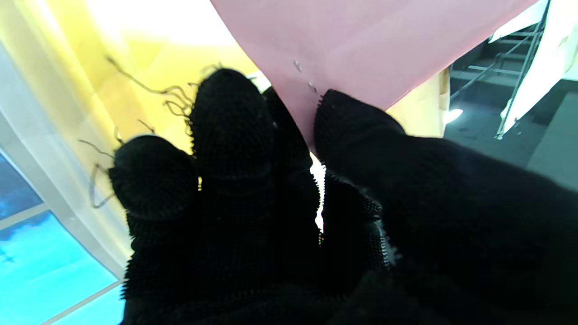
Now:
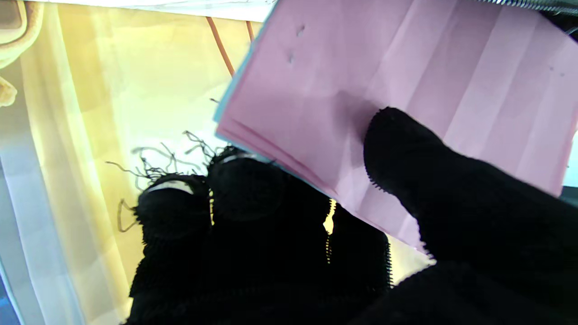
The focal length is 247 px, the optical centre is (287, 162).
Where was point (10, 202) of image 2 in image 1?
out of view
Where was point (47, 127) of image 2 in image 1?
out of view
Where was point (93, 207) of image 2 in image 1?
[62, 59]
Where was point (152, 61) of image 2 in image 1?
out of view
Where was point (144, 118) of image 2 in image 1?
out of view
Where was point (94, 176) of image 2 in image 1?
[51, 19]
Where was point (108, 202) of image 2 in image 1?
[78, 54]
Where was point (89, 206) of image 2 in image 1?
[57, 58]
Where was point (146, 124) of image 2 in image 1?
out of view
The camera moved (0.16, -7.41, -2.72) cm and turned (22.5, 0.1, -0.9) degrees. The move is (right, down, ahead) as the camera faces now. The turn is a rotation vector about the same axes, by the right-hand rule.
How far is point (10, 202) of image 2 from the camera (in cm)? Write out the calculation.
Same point in image 1: out of view, so can't triangulate
Depth ≈ 31.8 cm
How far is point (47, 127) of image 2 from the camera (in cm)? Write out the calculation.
Same point in image 1: out of view, so can't triangulate
Depth ≈ 33.7 cm
